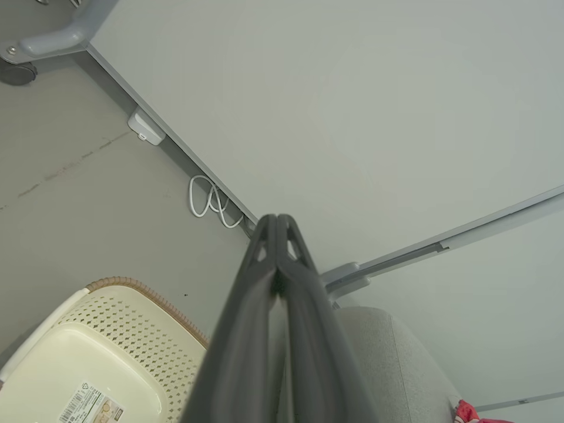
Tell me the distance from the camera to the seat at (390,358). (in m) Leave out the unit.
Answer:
0.571
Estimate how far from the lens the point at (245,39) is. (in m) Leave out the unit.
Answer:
0.576
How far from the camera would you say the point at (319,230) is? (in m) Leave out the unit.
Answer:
0.855
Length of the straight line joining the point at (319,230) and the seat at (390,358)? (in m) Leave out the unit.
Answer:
0.386
